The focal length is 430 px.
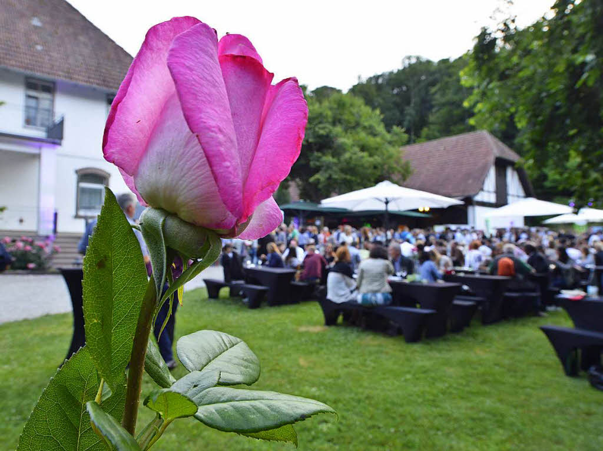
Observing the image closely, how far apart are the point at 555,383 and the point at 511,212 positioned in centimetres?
1178

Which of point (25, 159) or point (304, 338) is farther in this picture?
point (25, 159)

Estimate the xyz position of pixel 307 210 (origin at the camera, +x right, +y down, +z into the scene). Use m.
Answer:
(0.27, -0.73, 20.55)

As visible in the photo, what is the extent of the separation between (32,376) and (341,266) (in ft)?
15.3

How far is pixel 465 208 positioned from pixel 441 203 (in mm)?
12969

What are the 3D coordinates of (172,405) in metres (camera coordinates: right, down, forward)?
(-0.08, 0.11, 0.26)

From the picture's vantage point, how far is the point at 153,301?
0.25m

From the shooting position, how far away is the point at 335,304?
7281 mm

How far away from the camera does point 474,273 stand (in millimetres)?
10023

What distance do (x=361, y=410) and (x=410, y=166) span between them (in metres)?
23.8

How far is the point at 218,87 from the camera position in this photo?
0.91ft

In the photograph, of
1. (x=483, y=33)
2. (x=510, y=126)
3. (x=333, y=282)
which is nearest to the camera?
(x=483, y=33)

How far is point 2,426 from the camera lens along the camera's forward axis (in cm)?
336

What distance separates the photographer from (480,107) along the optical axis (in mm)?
6254

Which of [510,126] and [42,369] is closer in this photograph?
[42,369]

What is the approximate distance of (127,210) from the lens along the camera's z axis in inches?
115

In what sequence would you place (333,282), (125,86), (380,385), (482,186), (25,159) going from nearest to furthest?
1. (125,86)
2. (380,385)
3. (333,282)
4. (25,159)
5. (482,186)

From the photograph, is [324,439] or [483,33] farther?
[483,33]

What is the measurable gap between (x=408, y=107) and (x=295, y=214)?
2528 cm

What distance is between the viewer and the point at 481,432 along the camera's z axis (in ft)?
11.8

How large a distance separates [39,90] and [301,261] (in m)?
11.1

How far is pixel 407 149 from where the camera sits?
29.7 metres

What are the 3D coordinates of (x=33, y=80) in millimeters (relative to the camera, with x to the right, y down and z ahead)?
(-9118, -4935, 14773)
